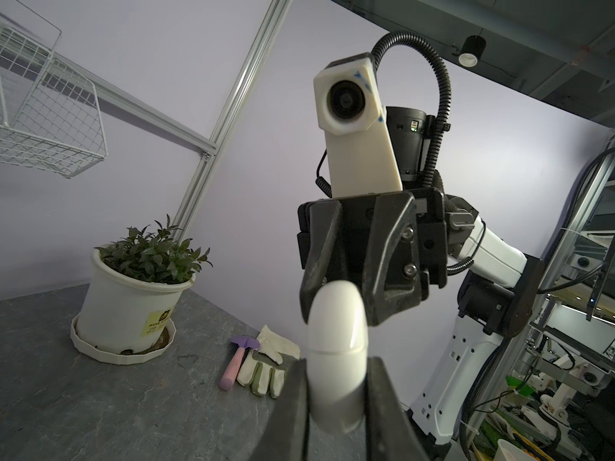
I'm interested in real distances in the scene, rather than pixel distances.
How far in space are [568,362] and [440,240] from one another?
87.0 centimetres

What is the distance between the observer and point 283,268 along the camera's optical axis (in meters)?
0.809

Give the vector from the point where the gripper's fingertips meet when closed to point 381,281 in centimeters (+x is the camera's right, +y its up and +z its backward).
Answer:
(2.5, 2.8, -1.7)

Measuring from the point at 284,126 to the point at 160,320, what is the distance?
0.591m

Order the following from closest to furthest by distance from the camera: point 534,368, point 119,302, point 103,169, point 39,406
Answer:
1. point 39,406
2. point 119,302
3. point 103,169
4. point 534,368

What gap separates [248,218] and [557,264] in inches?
34.50

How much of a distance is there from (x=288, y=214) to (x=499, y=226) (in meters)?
0.618

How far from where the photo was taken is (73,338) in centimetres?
46.1

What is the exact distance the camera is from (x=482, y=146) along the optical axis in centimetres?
70.7

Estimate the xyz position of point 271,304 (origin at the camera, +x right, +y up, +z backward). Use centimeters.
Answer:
(-10.7, -21.5, -81.6)

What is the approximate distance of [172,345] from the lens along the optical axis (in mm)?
558

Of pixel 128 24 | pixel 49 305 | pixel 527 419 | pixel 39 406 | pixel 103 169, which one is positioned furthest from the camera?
pixel 527 419

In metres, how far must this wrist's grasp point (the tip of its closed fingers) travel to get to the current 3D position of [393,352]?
0.770

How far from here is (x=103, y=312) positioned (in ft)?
1.494

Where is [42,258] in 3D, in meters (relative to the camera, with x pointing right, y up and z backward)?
(-0.509, -0.051, -0.549)

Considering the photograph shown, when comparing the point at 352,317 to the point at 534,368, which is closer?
the point at 352,317

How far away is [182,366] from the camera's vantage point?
0.523m

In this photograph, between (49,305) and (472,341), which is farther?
(49,305)

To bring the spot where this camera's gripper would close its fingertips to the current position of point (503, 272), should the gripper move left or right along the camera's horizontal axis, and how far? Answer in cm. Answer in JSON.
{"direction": "right", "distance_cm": 27.2}

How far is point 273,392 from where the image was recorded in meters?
0.546

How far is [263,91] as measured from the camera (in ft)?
2.718

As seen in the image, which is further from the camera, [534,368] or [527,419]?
[527,419]

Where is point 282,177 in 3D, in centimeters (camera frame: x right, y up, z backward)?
(-7.3, 15.5, -81.3)

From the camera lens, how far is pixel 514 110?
69.0 centimetres

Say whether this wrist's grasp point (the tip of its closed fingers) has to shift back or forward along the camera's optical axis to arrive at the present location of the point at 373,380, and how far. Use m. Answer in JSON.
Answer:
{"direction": "back", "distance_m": 0.017}

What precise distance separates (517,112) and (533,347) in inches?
24.45

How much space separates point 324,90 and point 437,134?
9.7 cm
